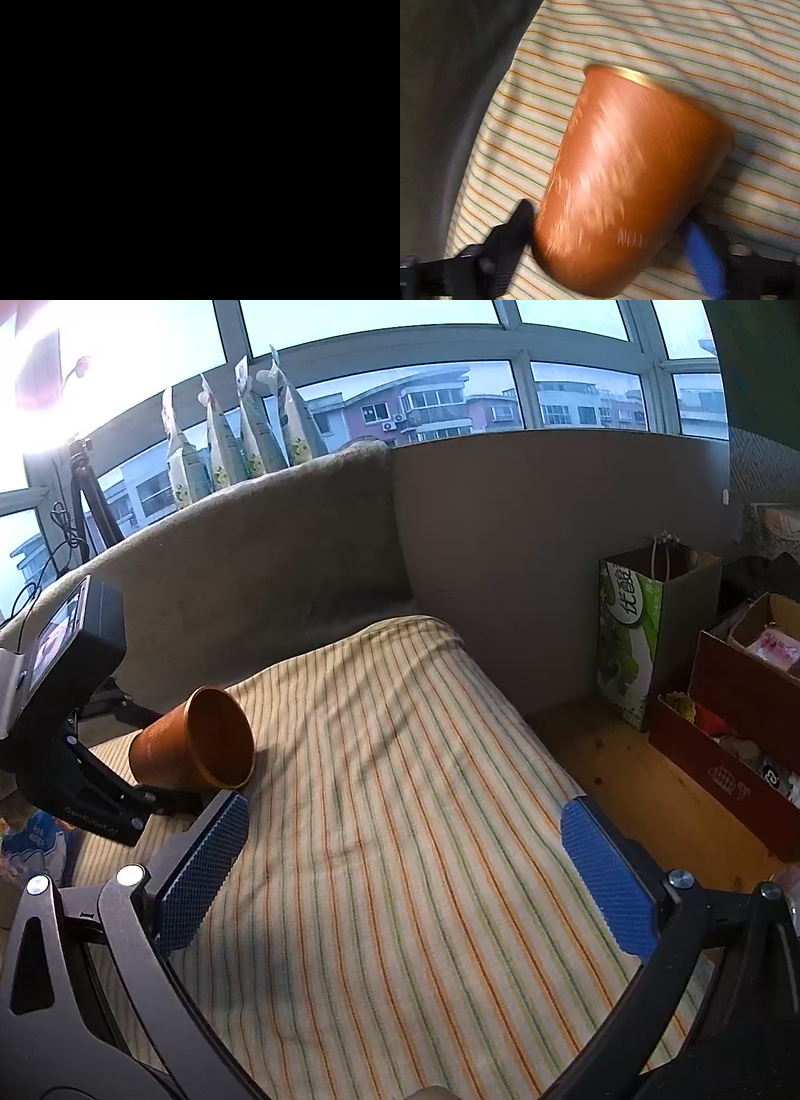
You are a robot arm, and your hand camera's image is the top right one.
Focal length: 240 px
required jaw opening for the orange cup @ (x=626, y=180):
5 centimeters
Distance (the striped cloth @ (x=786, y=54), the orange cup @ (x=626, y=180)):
14 centimeters
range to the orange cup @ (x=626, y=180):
7 centimeters
